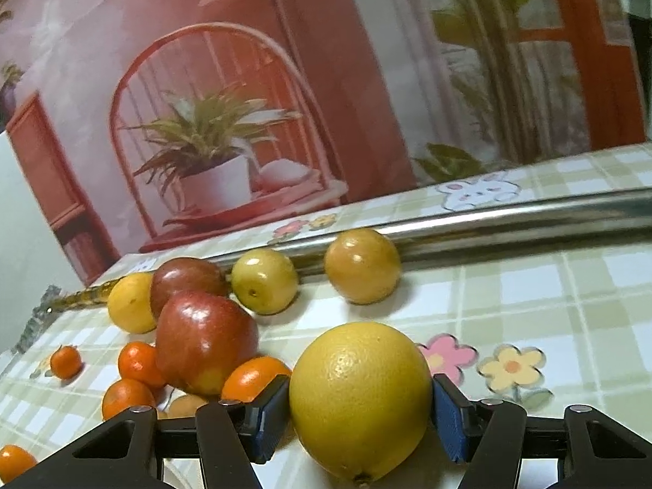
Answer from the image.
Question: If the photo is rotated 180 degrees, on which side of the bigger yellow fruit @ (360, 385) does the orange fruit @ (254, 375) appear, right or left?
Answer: right

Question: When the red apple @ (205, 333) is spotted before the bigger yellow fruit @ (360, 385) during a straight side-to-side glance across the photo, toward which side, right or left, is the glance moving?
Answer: right

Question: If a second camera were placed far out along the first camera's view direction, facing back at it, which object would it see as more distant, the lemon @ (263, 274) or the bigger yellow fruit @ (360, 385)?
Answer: the bigger yellow fruit

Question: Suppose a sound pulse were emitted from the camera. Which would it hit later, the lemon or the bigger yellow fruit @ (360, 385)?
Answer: the lemon

